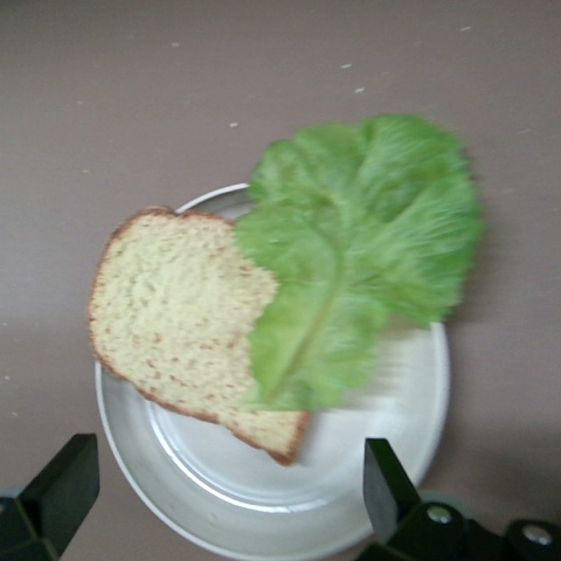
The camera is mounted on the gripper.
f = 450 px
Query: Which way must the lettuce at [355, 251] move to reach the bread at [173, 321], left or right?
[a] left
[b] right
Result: a
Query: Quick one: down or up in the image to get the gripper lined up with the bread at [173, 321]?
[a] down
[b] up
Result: b
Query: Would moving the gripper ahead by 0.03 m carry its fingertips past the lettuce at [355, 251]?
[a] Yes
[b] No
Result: b
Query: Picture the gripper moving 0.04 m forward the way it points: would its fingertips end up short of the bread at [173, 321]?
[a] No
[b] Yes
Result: b
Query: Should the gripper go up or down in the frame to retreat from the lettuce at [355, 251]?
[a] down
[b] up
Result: a
